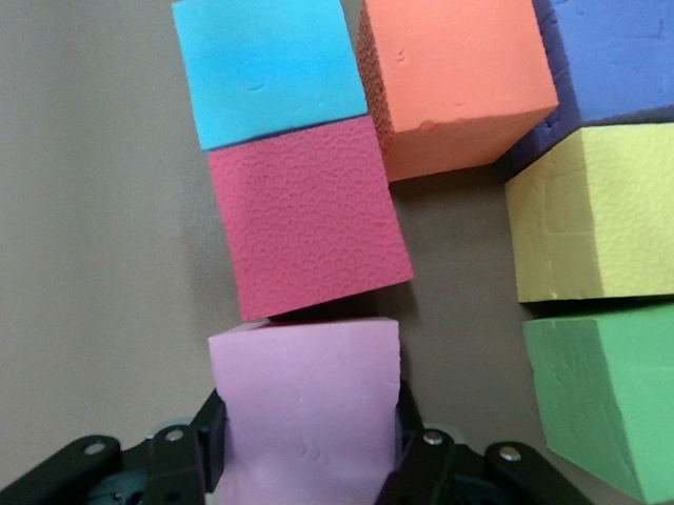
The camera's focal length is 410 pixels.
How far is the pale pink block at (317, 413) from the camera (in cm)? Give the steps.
Actual size ≈ 5.4 cm
Edge pixels: (228, 416), (394, 411)
Size in the image = sqrt((394 - 228)^2 + (416 - 411)^2) = 166 px
Depth = focal length * actual size / size in the image = 410 * 5.4 / 166 = 13.3 cm
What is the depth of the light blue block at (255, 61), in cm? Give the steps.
Actual size ≈ 5.9 cm
Edge pixels: (188, 77), (349, 40)
Size in the image = sqrt((349 - 188)^2 + (77 - 40)^2) = 165 px
Depth = focal length * actual size / size in the image = 410 * 5.9 / 165 = 14.7 cm
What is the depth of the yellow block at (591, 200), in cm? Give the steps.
Actual size ≈ 5.9 cm
Edge pixels: (588, 128), (596, 297)
Size in the image = sqrt((596 - 588)^2 + (297 - 128)^2) = 169 px
Depth = focal length * actual size / size in the image = 410 * 5.9 / 169 = 14.3 cm
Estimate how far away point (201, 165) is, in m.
0.202
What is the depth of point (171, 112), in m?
0.205
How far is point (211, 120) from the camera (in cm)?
14.3
